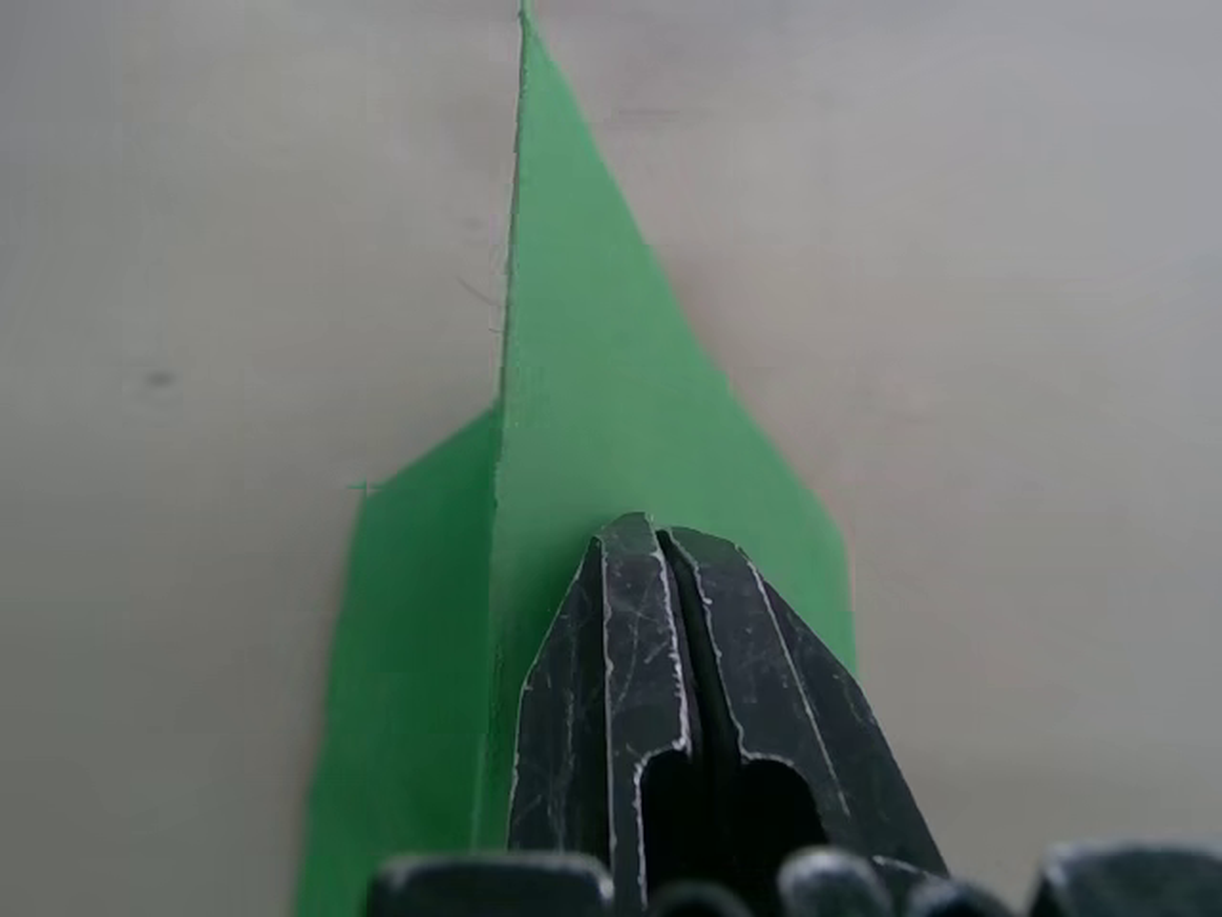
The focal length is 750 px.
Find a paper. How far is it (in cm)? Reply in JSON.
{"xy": [617, 421], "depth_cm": 12.2}
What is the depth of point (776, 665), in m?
0.07
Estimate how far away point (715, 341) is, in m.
0.16
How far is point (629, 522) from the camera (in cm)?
8.7
